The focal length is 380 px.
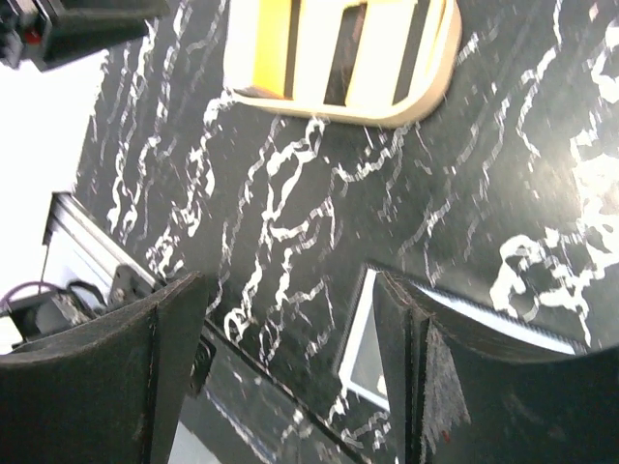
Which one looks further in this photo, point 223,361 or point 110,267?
point 110,267

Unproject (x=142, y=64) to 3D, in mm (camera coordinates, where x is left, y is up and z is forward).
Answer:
(210, 215, 473)

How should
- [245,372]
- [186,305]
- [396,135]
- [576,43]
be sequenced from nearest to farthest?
[186,305]
[576,43]
[396,135]
[245,372]

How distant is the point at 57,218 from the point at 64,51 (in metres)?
0.442

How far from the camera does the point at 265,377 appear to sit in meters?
0.373

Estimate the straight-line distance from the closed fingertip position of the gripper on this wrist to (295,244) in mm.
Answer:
197

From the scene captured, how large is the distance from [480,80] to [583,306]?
160 millimetres

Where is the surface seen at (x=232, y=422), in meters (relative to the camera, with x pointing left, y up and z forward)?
(0.081, -0.196, 0.396)

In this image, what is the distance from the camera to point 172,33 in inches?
17.29

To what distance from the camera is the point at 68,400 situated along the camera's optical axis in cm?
6.0

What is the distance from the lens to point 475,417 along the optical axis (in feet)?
0.212

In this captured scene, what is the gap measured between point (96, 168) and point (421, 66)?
1.543 feet

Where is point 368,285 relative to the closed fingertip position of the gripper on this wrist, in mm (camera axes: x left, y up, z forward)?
(-54, -23, 157)

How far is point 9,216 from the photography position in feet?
1.849

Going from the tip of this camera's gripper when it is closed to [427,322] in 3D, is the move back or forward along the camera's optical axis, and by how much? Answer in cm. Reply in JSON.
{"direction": "back", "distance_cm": 5.8}

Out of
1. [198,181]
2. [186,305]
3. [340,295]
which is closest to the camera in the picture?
[186,305]

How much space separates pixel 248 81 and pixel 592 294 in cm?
27.7

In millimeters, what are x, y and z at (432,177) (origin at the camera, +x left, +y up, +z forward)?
(-90, 43, 277)

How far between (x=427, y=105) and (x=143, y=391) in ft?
0.794

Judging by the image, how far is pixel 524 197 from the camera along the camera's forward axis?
0.245 meters

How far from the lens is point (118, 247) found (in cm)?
50.9

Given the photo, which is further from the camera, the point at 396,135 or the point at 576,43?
the point at 396,135

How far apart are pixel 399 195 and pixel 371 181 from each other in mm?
26

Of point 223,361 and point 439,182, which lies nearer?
point 439,182

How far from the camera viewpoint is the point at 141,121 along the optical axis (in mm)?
474

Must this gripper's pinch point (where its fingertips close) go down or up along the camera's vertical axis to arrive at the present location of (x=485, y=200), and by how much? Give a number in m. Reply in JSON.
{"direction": "up", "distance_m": 0.041}

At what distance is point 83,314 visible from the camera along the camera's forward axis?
0.366 meters
